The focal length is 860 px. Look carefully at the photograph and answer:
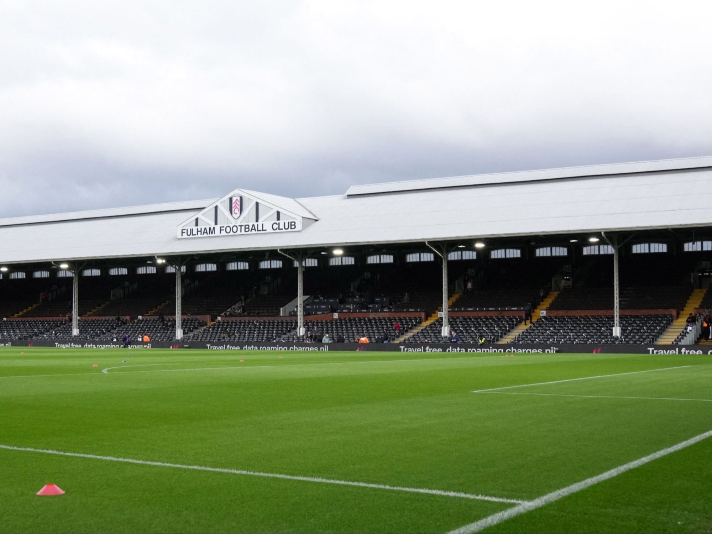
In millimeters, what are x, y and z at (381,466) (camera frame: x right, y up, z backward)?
(259, -2035, -8789)

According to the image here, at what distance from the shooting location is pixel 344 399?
53.4ft

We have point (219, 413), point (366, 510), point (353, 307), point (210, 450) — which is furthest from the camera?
point (353, 307)

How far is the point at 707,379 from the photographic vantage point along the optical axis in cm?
2234

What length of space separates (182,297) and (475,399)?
6187 cm

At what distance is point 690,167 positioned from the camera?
185 ft

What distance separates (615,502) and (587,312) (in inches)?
1963

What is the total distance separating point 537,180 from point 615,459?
175 feet

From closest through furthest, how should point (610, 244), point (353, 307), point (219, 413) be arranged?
1. point (219, 413)
2. point (610, 244)
3. point (353, 307)

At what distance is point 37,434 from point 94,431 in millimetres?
747

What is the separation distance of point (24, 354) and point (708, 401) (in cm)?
3393

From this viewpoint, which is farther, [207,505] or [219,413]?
[219,413]

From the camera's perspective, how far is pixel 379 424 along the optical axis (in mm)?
12349

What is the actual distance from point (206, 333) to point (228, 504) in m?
57.0

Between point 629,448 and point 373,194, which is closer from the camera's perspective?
point 629,448

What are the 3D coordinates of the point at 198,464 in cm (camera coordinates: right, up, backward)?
(-165, -206, -888)

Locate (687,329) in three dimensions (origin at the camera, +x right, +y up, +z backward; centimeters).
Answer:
(1759, -333, -4705)

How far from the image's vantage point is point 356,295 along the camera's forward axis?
67661 mm

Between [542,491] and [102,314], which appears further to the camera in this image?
[102,314]

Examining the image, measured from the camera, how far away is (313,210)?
216 feet

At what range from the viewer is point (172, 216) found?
73.9 m

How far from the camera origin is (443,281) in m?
57.0

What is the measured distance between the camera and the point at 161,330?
65310 mm
